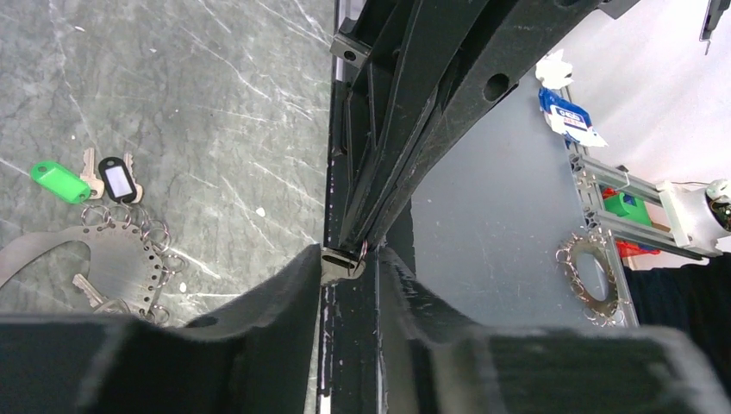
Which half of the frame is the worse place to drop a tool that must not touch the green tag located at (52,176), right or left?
Left
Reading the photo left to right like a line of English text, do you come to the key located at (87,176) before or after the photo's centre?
Before
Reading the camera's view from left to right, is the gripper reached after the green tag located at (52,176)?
Yes
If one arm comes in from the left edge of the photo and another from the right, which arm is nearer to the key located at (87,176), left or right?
Left
